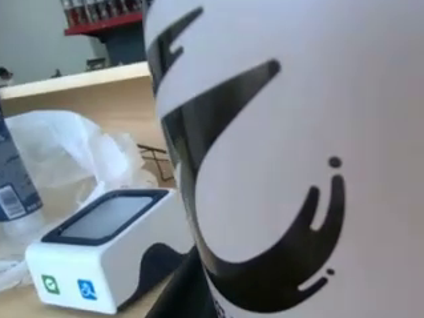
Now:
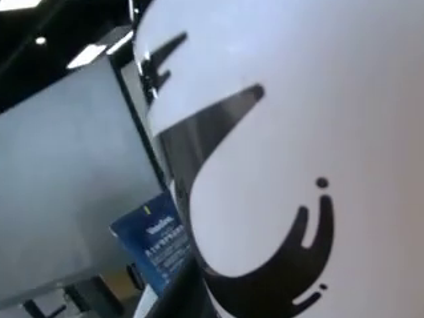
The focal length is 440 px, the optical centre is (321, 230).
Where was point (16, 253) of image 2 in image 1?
out of view
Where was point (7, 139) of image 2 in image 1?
out of view
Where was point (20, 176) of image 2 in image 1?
out of view
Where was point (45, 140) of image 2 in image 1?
out of view
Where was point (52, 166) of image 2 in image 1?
out of view
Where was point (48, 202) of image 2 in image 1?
out of view
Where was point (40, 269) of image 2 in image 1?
out of view
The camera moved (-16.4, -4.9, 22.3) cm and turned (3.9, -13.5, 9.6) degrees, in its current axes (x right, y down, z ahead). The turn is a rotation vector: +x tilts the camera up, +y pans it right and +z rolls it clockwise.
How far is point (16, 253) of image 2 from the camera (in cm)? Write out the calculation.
In image 1: out of view, so can't triangulate
Estimated depth ≈ 72.9 cm
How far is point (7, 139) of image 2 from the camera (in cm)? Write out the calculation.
In image 1: out of view, so can't triangulate
Estimated depth ≈ 65.2 cm
